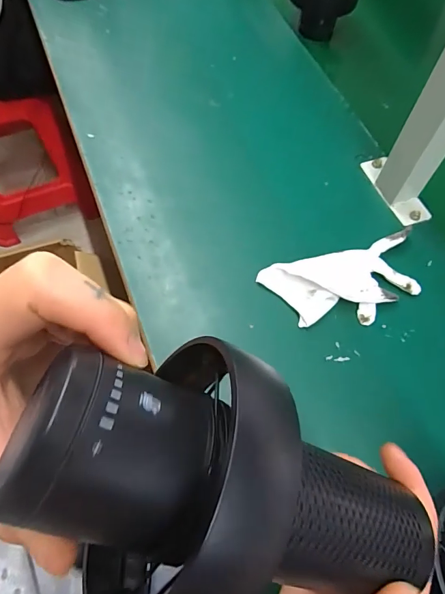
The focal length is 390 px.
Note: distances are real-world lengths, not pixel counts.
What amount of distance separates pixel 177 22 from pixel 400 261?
49.3cm

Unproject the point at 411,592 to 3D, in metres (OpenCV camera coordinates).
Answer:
(0.074, 0.115, 0.144)

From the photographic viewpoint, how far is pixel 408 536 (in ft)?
0.512

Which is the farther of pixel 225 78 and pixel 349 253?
pixel 225 78

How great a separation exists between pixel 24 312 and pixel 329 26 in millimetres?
643

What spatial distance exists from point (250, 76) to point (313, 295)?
13.73 inches

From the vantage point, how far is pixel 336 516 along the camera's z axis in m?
0.140

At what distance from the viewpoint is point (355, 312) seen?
0.384 metres

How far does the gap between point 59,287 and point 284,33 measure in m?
0.628

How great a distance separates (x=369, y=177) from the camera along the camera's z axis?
46.6 centimetres

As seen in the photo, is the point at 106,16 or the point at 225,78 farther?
the point at 106,16

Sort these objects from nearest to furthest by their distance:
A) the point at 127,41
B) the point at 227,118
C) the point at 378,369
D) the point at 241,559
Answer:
1. the point at 241,559
2. the point at 378,369
3. the point at 227,118
4. the point at 127,41

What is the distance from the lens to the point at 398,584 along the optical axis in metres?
0.146

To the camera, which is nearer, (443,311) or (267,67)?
(443,311)

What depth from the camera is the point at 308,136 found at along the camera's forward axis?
52.3cm

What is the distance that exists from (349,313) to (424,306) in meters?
0.082

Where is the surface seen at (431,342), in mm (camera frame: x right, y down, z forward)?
(208, 46, 378)

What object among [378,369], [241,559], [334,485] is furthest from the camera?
[378,369]

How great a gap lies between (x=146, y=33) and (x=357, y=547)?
674 mm

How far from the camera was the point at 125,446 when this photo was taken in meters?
0.121

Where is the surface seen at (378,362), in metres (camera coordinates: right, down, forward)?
(0.151, 0.064, 0.368)

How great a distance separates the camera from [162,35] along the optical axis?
58.8 cm

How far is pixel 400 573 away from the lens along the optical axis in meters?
0.149
